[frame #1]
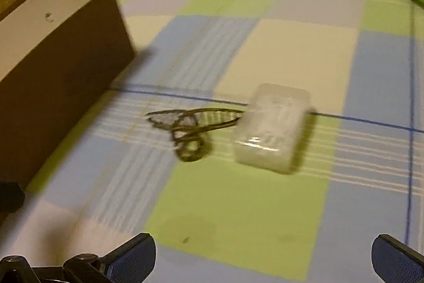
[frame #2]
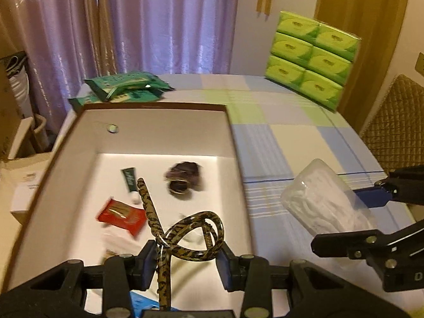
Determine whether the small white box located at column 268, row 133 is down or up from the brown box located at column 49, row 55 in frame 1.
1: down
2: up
1
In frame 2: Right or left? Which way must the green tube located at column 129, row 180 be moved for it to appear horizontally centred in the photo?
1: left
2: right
2
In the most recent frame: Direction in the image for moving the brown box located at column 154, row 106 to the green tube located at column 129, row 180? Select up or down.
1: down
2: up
1
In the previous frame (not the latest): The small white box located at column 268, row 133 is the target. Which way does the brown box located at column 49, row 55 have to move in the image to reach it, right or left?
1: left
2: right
2
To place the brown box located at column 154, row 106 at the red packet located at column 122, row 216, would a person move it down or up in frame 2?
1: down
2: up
1
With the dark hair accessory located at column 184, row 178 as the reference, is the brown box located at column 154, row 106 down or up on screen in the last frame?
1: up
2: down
1
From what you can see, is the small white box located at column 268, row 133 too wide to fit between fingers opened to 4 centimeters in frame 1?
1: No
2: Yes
2
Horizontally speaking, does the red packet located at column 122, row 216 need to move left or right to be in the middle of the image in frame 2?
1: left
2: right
2
